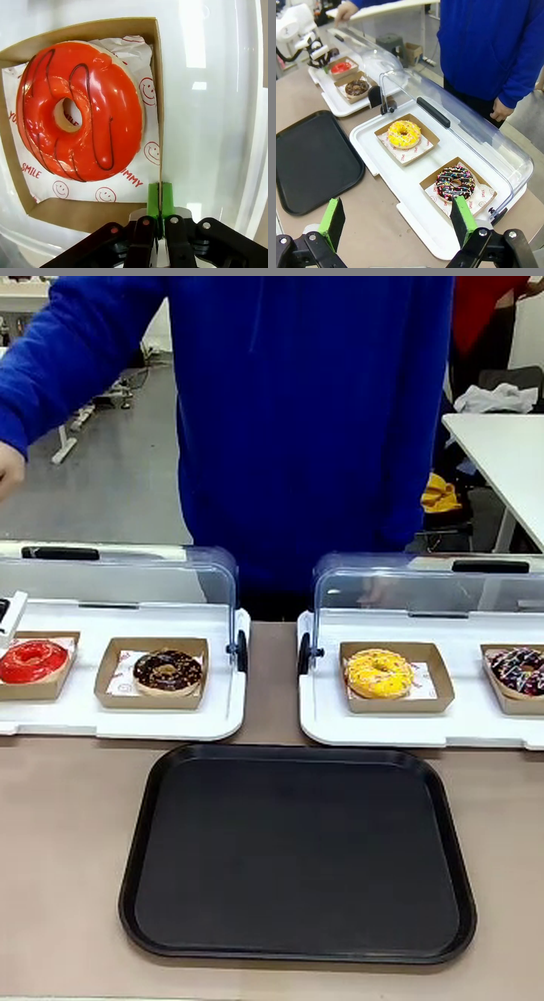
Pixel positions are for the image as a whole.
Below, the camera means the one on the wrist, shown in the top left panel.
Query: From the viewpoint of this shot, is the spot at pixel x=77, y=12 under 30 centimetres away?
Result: yep
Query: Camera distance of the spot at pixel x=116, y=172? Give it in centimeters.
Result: 12.5 centimetres
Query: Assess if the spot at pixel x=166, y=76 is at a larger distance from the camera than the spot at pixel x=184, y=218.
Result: yep
